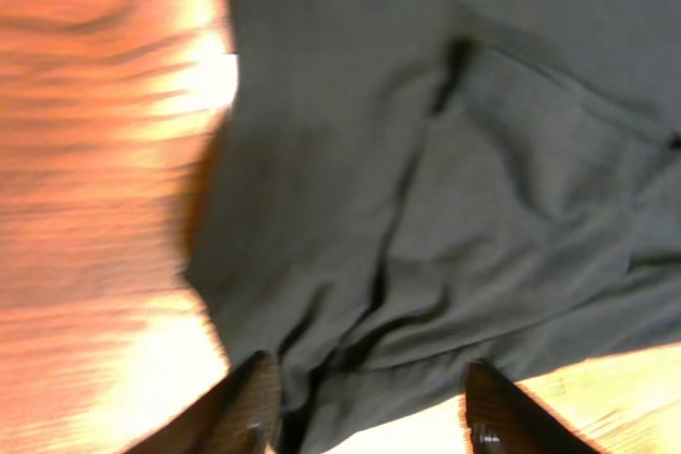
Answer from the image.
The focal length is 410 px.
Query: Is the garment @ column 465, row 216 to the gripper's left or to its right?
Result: right
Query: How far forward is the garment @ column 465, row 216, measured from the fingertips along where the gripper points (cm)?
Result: 12 centimeters
